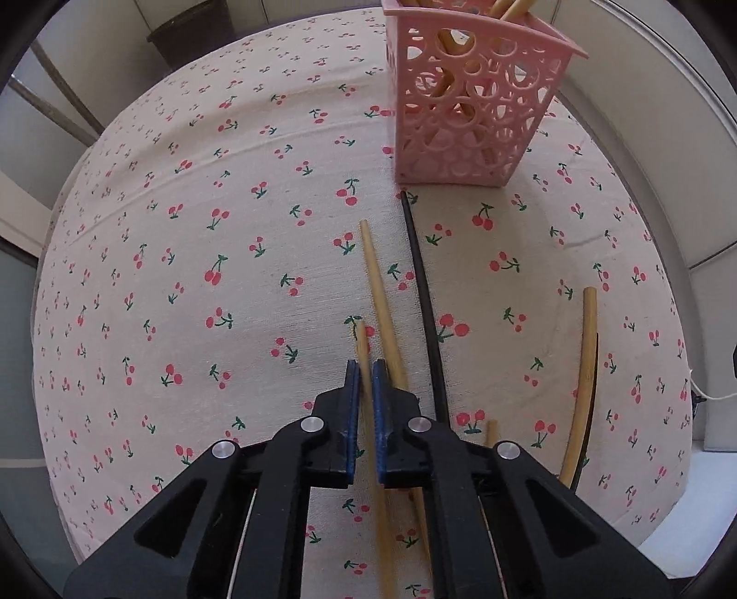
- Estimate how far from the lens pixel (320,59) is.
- Approx. 18 centimetres
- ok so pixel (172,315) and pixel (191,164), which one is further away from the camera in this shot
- Pixel (191,164)
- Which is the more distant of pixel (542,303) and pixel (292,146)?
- Pixel (292,146)
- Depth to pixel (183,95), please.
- Approx. 19 centimetres
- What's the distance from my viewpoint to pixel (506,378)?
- Approx. 12 centimetres
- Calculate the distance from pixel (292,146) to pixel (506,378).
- Approx. 18 centimetres
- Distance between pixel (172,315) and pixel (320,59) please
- Approx. 24 centimetres
